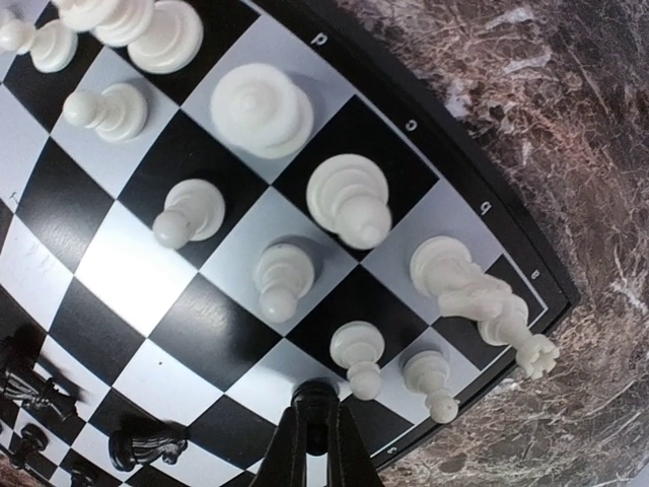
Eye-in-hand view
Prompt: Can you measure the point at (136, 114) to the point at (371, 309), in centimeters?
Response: approx. 8.3 cm

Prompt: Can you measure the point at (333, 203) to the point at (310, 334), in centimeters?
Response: approx. 4.2 cm

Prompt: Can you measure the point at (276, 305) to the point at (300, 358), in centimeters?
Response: approx. 3.7 cm

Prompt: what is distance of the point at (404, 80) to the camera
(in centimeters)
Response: approx. 8.0 cm

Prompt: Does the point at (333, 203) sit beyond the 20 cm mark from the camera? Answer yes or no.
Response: no

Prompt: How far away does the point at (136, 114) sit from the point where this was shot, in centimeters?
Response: approx. 7.5 cm

